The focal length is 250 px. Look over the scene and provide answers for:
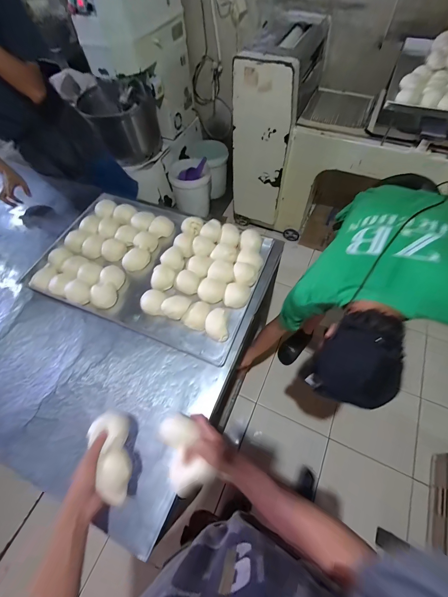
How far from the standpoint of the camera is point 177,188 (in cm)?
212.3

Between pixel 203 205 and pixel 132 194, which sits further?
pixel 203 205

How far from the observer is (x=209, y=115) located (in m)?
2.175

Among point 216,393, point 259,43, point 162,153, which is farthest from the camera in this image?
point 162,153

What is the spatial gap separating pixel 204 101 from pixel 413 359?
8.018ft

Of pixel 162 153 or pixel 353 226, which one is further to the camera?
pixel 162 153

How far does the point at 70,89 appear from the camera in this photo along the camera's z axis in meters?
1.988

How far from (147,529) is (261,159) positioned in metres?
1.708

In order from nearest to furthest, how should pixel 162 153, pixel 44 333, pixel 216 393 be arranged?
1. pixel 216 393
2. pixel 44 333
3. pixel 162 153

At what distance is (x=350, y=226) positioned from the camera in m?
0.695

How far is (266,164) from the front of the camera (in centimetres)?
155.9

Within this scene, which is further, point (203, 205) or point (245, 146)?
point (203, 205)

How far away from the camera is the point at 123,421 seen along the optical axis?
531mm

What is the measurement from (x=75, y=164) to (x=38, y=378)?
1.042 metres

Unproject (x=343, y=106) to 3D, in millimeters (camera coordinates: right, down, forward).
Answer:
(696, -1122, 1488)

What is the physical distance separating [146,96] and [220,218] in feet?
3.297

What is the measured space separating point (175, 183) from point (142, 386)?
1.872 m

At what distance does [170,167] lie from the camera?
2.060 metres

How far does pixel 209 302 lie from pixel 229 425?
93.4 centimetres

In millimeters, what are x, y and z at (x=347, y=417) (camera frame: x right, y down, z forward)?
(703, 678, 1455)

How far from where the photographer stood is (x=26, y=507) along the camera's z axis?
137.7 centimetres

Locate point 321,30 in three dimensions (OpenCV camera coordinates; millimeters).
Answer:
(529, -1451, 1377)

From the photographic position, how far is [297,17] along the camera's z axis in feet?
4.592
